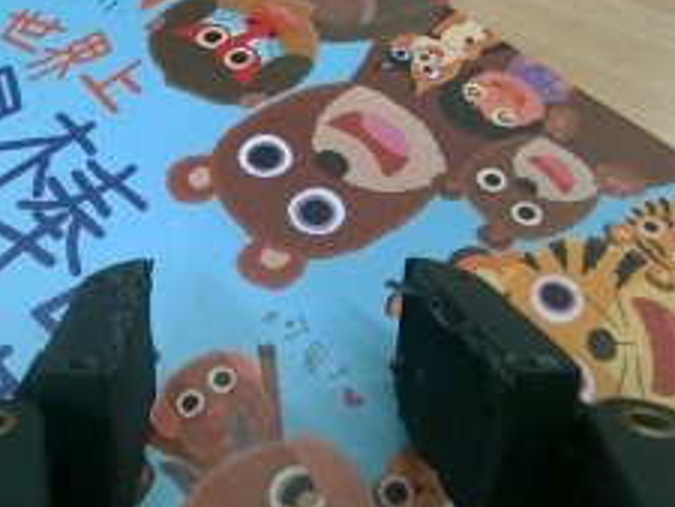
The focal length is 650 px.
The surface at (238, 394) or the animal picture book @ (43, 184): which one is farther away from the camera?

The animal picture book @ (43, 184).

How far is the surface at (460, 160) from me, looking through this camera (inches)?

6 in.

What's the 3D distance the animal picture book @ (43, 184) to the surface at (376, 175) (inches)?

3 in.

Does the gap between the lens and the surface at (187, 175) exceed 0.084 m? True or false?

True.

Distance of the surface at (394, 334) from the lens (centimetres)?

12 cm.

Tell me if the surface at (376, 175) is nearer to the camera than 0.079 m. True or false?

False.

